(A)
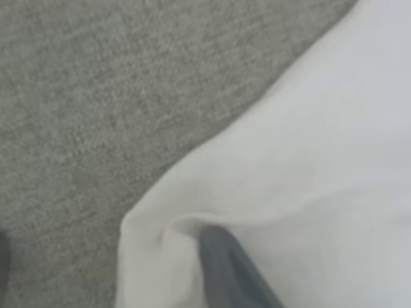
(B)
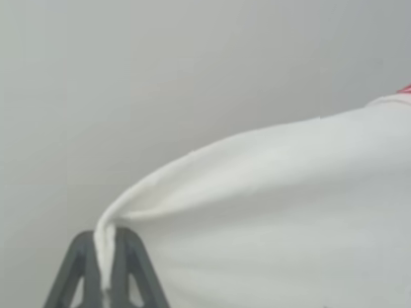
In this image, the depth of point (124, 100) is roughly 0.49 meters.
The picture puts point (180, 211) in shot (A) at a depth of 0.10 meters.
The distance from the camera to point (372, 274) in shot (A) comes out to 0.11 meters.
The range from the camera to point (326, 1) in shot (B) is 0.54 meters.
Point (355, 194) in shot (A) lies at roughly 0.11 meters from the camera.
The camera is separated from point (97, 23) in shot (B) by 0.45 meters.
